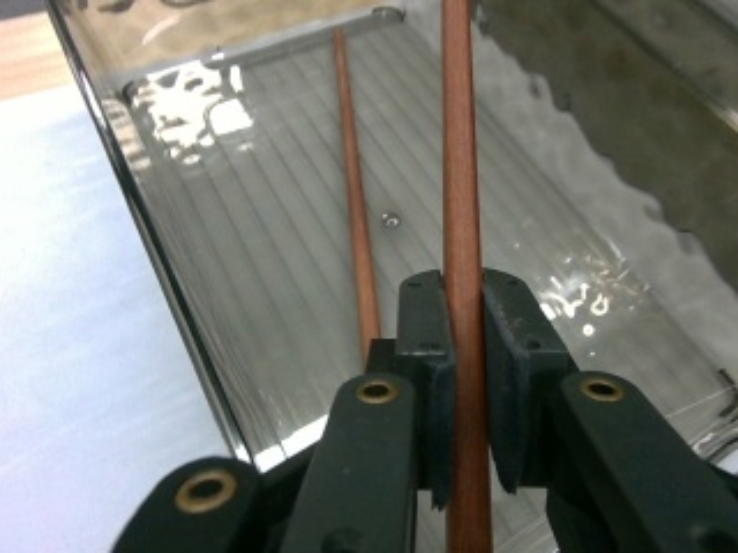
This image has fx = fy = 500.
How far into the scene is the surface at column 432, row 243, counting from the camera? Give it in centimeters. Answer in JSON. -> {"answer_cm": 19.8}
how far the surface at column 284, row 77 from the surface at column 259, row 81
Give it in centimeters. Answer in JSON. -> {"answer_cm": 1.2}
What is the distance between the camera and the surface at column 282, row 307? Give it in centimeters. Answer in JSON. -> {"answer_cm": 18.5}
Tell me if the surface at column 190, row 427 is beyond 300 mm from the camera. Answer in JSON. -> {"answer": false}
